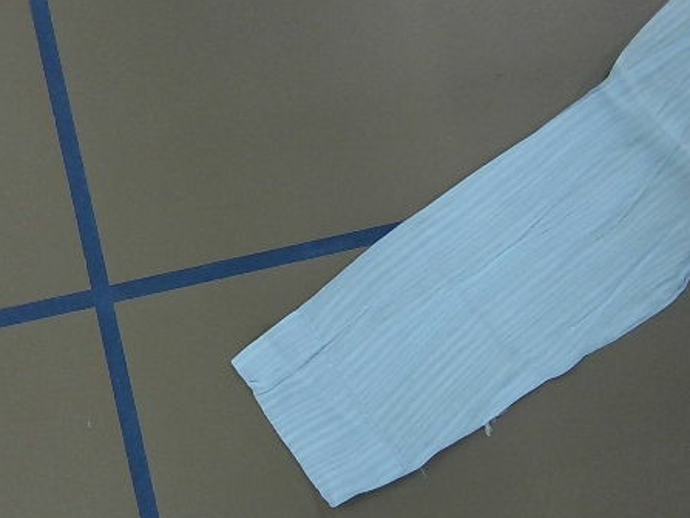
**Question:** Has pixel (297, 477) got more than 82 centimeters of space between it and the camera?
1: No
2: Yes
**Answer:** 1

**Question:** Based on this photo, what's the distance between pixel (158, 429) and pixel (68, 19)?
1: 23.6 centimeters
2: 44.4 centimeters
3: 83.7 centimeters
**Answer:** 1

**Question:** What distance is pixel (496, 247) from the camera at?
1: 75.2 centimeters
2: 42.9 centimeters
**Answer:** 2

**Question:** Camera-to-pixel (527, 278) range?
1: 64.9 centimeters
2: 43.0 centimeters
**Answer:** 2

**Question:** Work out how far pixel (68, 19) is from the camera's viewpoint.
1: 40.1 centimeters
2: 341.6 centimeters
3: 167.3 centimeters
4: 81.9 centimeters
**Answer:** 1

